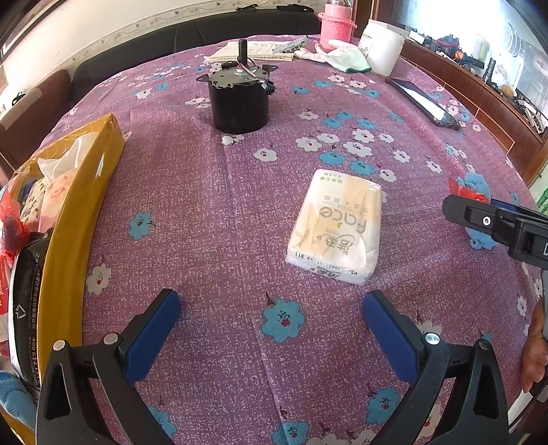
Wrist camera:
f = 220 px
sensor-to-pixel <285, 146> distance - 18.1 centimeters.
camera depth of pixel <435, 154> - 19.3 centimeters.
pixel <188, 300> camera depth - 10.8 centimeters.
